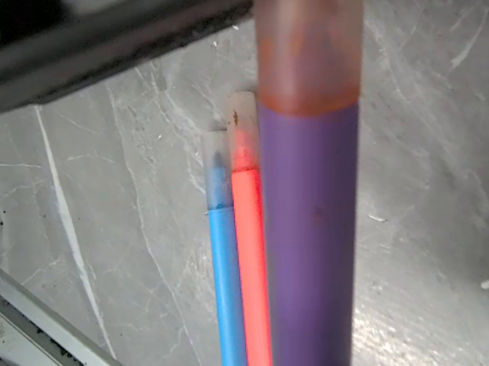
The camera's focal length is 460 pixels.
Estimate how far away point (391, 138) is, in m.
0.208
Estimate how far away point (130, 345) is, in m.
0.250
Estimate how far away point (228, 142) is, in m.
0.224
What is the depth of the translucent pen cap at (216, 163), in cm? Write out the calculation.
Physical span ≈ 3.5 cm
Opposite edges: (214, 131), (220, 207)
Apparent span = sqrt((220 - 214)^2 + (207 - 131)^2) = 76 px
Distance = focal length * physical span / apparent span = 460 * 3.5 / 76 = 21.2 cm
